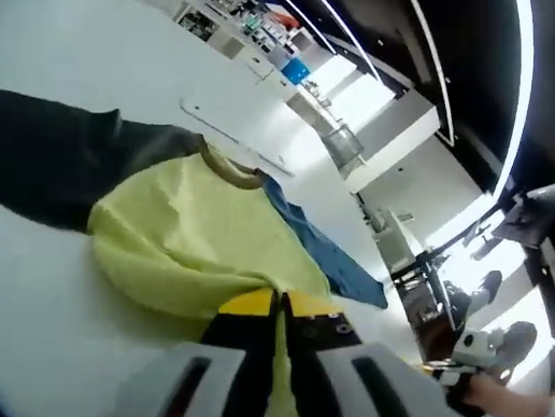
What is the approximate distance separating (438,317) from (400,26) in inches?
152.05

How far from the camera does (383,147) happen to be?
3.816 metres

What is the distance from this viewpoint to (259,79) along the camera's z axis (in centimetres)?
204.9

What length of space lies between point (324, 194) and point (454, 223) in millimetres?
4590

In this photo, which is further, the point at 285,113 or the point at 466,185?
the point at 466,185

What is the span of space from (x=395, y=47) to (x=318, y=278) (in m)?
4.628

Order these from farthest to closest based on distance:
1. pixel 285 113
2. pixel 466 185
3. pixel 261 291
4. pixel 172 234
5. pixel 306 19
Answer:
pixel 306 19 → pixel 466 185 → pixel 285 113 → pixel 172 234 → pixel 261 291

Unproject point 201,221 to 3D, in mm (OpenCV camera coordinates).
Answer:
(-81, 14, 231)

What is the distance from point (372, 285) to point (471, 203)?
476.8 centimetres

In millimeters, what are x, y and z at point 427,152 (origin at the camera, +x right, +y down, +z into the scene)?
(3428, -1228, 4221)

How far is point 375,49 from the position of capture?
3.776 metres

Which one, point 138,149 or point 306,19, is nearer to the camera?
point 138,149

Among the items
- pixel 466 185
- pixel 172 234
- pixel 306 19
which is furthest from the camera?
pixel 306 19

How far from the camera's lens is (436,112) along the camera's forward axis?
331.9 cm

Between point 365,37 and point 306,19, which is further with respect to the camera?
point 306,19

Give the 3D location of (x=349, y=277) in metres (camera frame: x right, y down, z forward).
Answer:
(0.145, 0.142, 0.431)

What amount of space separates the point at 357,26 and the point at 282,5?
8.215 ft

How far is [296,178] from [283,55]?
100.19 inches

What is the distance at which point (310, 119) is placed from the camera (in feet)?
9.631

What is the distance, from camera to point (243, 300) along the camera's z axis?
10.7 centimetres

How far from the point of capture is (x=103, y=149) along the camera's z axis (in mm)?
169

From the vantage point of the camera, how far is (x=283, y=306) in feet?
0.378

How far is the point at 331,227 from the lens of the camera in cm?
51.7
